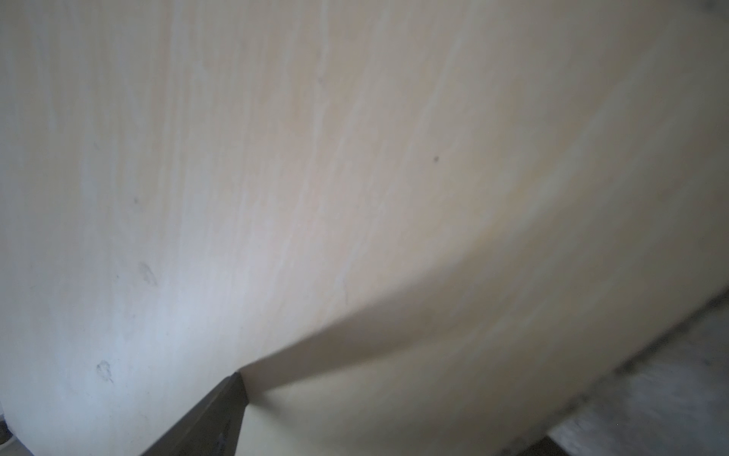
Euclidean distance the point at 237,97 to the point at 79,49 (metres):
0.065
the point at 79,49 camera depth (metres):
0.084
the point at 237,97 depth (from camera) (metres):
0.070
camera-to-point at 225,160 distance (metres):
0.076
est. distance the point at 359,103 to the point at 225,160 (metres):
0.043
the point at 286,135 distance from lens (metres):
0.068
